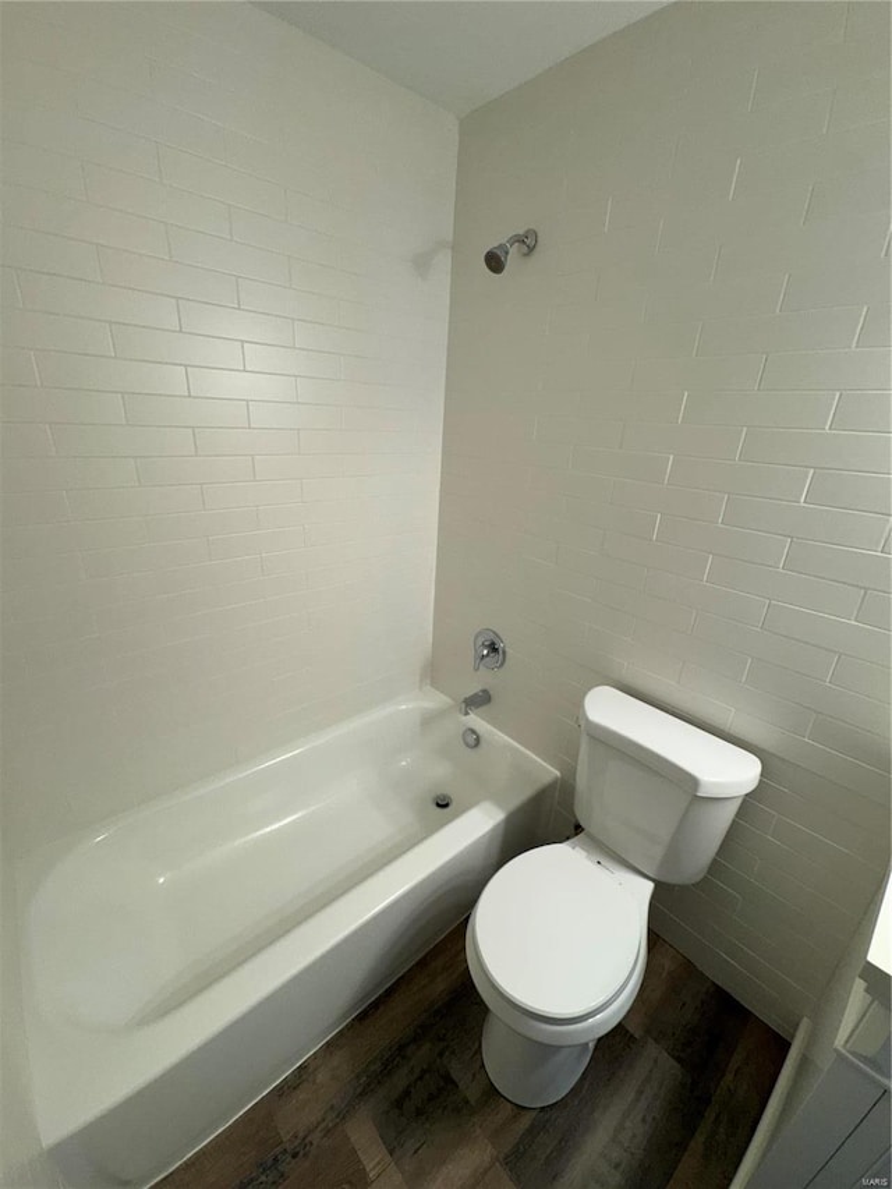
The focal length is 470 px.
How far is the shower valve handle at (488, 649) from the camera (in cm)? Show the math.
Opposite edges: (490, 628), (490, 671)
Real size ≈ 15.4 cm
Size in the image = 671 - 628 = 43 px
Distance = focal length × real size / size in the image = 470 × 15.4 / 43 = 168.3 cm
